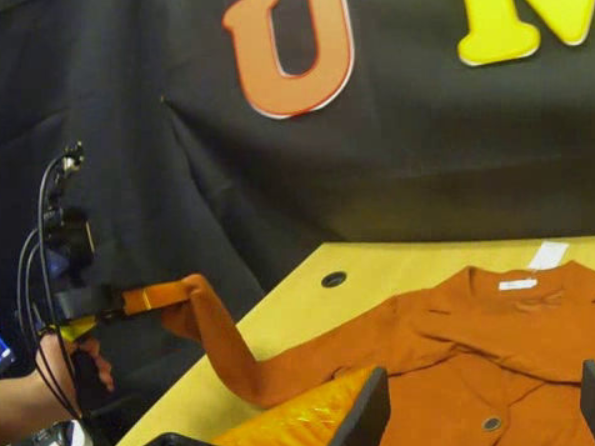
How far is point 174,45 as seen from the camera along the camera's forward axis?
0.800m

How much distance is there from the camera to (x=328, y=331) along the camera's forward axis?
62.4 cm

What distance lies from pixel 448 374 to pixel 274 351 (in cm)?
30.2

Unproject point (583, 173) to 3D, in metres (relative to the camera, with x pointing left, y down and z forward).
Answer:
(-0.401, -0.083, 0.461)

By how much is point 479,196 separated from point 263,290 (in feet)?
2.097

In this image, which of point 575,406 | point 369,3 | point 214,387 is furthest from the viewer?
point 214,387

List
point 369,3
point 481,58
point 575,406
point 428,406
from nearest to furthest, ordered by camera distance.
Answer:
point 575,406, point 428,406, point 481,58, point 369,3

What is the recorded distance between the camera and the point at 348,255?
0.842m

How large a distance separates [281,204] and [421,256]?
337 millimetres

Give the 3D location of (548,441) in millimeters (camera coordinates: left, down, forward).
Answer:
(-207, 248, 277)

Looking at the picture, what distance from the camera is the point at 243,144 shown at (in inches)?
32.57

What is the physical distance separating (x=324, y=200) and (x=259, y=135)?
7.86 inches

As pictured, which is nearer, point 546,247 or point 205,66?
point 546,247

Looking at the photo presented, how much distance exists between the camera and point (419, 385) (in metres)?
0.438

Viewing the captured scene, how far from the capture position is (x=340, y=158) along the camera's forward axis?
2.347 ft

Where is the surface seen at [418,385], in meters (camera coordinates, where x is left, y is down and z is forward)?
(-0.129, 0.226, 0.440)

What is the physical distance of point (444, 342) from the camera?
48.2 centimetres

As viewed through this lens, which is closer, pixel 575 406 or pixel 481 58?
pixel 575 406

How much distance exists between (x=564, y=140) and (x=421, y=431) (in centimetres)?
47.0

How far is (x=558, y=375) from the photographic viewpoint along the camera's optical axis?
328 millimetres

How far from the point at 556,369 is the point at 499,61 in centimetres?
45.3

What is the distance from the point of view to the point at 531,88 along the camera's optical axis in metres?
0.436

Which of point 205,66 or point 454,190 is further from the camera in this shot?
point 205,66
